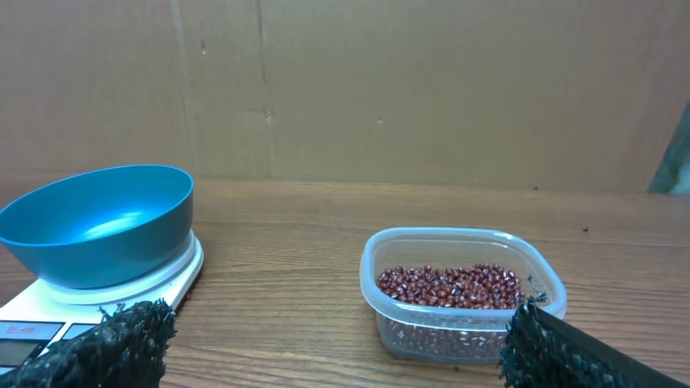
Which direction, left or right, aligns the end effector with the blue bowl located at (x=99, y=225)?
(1) right
(2) left
=> (2) left
Could you work out how far sideways the hand has to go to line up with the white scale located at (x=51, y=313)?
(1) right by 0.264 meters
(2) left by 0.264 meters
=> (2) left by 0.264 meters
Is the white scale still farther away than 0.08 meters along the line the tool tip is pointing?
(1) No
(2) Yes
=> (2) Yes
How much further along its pointing direction must the tool tip go to reach the level of the blue bowl?
(1) 0.274 meters
(2) 0.150 meters
=> (1) 0.274 meters
